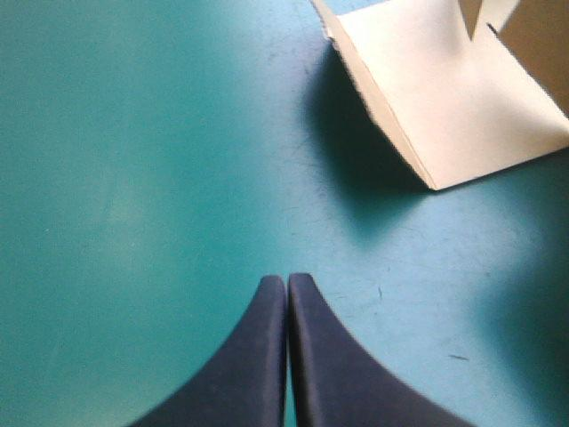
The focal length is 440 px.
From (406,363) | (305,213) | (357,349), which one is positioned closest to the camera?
(357,349)

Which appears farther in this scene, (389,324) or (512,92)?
(512,92)

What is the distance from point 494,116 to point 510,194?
62 mm

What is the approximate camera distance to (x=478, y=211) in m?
0.280

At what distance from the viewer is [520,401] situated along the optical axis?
0.226 metres

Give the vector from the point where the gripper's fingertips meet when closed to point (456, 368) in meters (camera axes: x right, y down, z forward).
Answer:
(0.092, 0.063, 0.117)

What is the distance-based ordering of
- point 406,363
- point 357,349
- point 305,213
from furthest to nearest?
point 305,213 > point 406,363 > point 357,349

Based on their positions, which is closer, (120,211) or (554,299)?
(554,299)

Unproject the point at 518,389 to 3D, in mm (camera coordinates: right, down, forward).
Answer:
(122, 102, 229)

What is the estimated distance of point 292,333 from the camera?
96mm

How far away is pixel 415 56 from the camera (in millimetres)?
351

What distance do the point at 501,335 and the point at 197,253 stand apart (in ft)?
0.605

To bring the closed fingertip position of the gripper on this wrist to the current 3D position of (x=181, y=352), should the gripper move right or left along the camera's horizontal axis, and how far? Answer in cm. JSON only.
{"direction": "left", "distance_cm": 5.9}

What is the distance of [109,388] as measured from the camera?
0.252m

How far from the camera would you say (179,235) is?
296mm

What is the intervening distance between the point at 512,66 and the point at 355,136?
0.133 m

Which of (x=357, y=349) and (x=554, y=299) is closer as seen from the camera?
(x=357, y=349)

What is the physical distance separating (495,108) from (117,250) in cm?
28.2

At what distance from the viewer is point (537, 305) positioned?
0.248 meters

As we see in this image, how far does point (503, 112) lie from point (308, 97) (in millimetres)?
141

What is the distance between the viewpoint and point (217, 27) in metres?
0.396

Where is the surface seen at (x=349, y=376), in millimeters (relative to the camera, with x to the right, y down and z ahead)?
(11, 30, 71)

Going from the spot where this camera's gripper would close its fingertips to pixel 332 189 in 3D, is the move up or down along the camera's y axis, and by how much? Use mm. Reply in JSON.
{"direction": "up", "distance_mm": 33}

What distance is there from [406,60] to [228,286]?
0.224 m

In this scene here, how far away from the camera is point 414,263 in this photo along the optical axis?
26.8 cm

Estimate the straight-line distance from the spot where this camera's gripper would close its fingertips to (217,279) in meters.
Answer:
0.164

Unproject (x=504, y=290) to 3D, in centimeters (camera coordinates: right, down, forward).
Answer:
(12.8, 5.7, 25.4)
